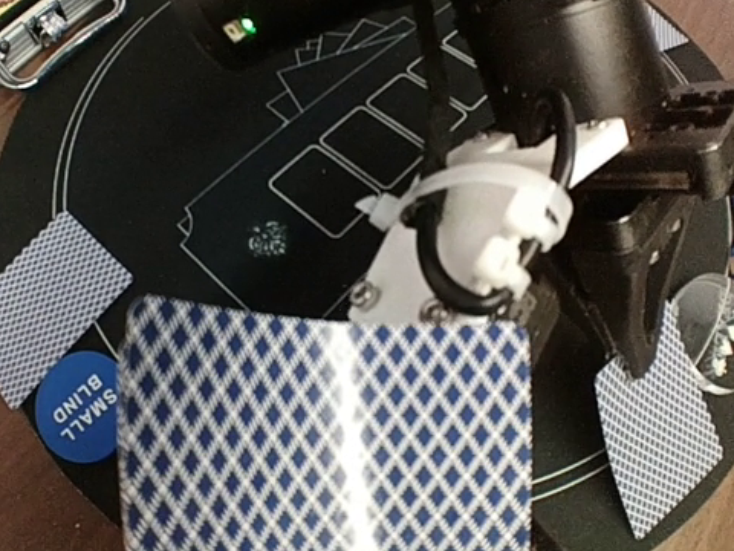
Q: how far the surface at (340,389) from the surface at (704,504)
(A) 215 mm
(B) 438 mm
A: (A) 215 mm
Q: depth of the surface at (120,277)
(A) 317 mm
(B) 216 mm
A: (B) 216 mm
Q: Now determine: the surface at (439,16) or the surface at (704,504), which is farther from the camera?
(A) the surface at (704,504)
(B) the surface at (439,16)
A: (B) the surface at (439,16)
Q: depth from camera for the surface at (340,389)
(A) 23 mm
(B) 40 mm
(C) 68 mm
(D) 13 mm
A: (C) 68 mm
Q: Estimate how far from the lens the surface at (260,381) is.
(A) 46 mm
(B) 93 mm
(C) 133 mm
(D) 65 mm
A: (D) 65 mm
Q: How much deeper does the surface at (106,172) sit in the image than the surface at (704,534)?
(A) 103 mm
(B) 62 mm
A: (B) 62 mm
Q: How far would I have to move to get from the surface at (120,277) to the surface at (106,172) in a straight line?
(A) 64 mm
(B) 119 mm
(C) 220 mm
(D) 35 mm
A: (A) 64 mm
